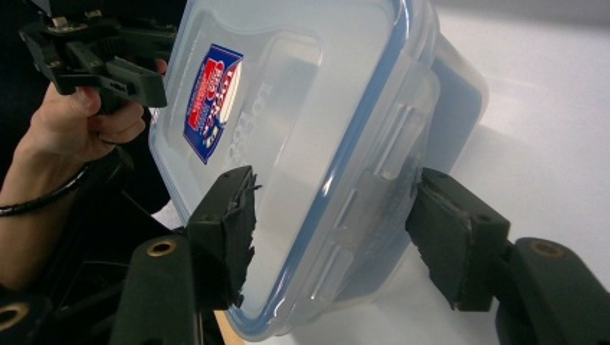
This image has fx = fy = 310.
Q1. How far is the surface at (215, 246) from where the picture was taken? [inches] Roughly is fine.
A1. 3 inches

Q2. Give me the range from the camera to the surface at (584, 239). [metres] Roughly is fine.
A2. 0.11 metres

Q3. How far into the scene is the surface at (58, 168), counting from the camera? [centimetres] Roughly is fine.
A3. 31 centimetres

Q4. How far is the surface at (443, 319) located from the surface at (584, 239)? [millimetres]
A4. 59 millimetres

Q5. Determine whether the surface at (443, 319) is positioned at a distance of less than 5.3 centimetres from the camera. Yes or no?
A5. No

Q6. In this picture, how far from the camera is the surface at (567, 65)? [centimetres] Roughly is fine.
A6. 13 centimetres

